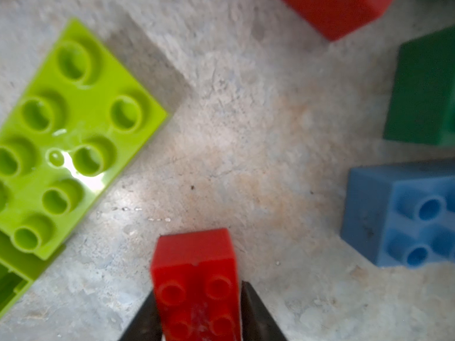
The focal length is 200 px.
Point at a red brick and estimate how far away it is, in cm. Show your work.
Location: (193, 260)
Edges: (155, 294), (238, 285)
Apparent size = √((238 − 155)² + (294 − 285)²) = 83 px
Physical size ≈ 3.0 cm
Distance = focal length × physical size ÷ apparent size = 200 × 3.0 ÷ 83 = 7.2 cm
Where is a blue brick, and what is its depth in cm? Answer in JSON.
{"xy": [420, 212], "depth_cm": 6.8}
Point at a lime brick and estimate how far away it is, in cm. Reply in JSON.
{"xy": [60, 139], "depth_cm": 5.8}
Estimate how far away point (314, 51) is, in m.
0.07
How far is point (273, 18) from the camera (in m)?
0.07
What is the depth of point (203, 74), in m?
0.07
